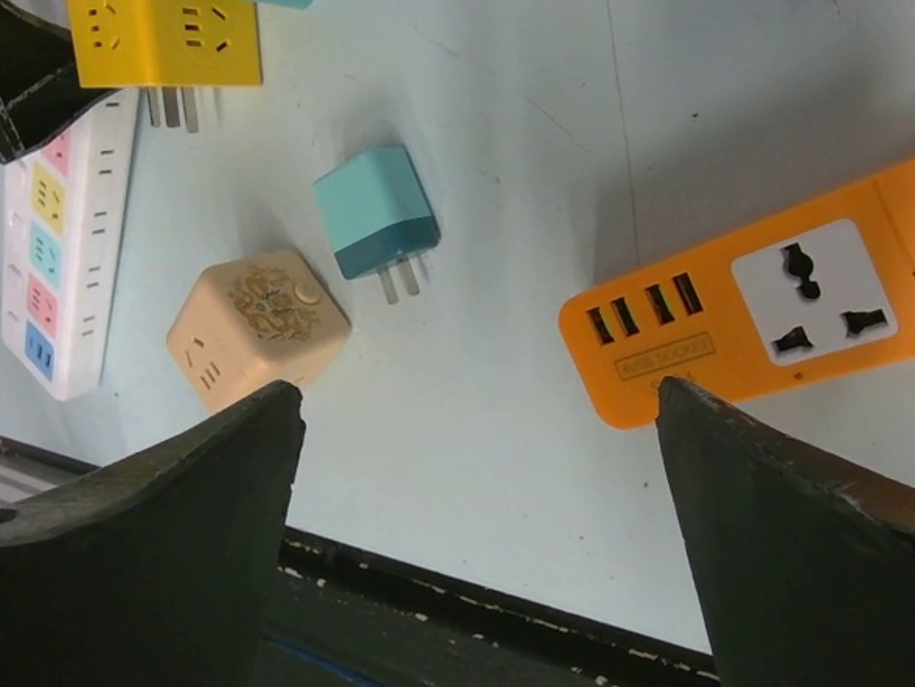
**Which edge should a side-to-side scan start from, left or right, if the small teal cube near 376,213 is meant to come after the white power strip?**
left

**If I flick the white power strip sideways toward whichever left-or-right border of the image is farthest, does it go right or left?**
right

